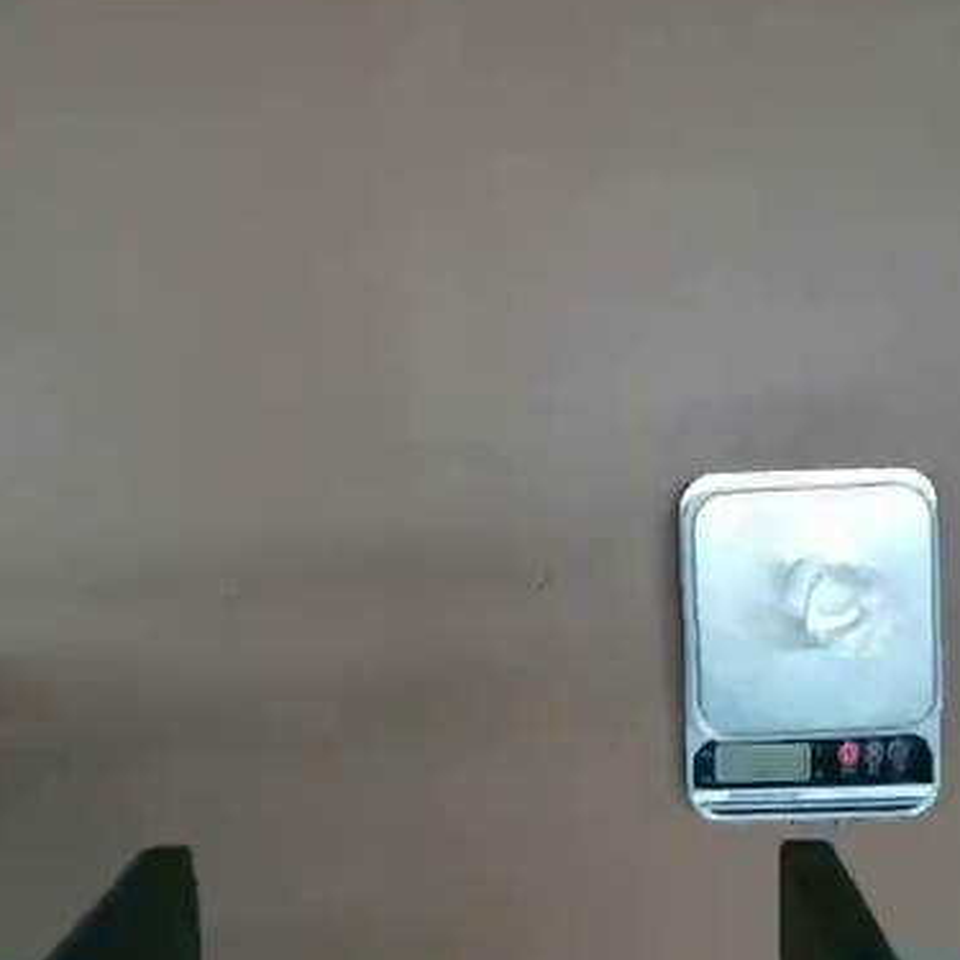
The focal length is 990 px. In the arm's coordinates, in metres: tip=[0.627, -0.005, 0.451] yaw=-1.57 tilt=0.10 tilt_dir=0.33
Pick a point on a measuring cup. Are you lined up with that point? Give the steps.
Measuring cup: at (840, 605)
Going straight down, the gripper lands at: (562, 575)
Offset right in the image ≈ 0.157 m
Offset up in the image ≈ -0.014 m
Image right, in the arm's axes = (cos(yaw), sin(yaw)) = (cos(-1.57), sin(-1.57)) = (0.001, -1.000)
Image up, in the arm's axes = (-sin(yaw), cos(yaw)) = (1.000, 0.001)
Move = offset right * image right + offset up * image up = 0.157 * (0.001, -1.000) + (-0.014) * (1.000, 0.001) = (-0.014, -0.157) m
Goal = tip + move = (0.627, -0.005) + (-0.014, -0.157) = (0.613, -0.162) m
Length of the move = sqrt((-0.014)^2 + (-0.157)^2) = 0.158 m
Lined up (within 0.02 m)? 0.158 >= 0.02, so no
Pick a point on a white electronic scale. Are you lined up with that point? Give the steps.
White electronic scale: at (815, 697)
Going straight down, the gripper lands at: (562, 575)
Offset right in the image ≈ 0.144 m
Offset up in the image ≈ -0.067 m
Image right, in the arm's axes = (cos(yaw), sin(yaw)) = (cos(-1.57), sin(-1.57)) = (0.001, -1.000)
Image up, in the arm's axes = (-sin(yaw), cos(yaw)) = (1.000, 0.001)
Move = offset right * image right + offset up * image up = 0.144 * (0.001, -1.000) + (-0.067) * (1.000, 0.001) = (-0.067, -0.144) m
Goal = tip + move = (0.627, -0.005) + (-0.067, -0.144) = (0.560, -0.149) m
Length of the move = sqrt((-0.067)^2 + (-0.144)^2) = 0.159 m
Lined up (within 0.02 m)? 0.159 >= 0.02, so no
